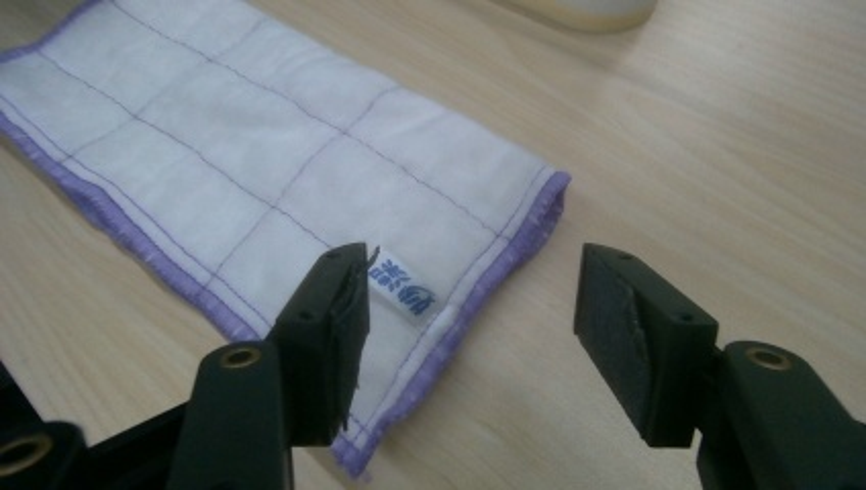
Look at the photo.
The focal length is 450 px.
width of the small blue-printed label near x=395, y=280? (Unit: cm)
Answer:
1.3 cm.
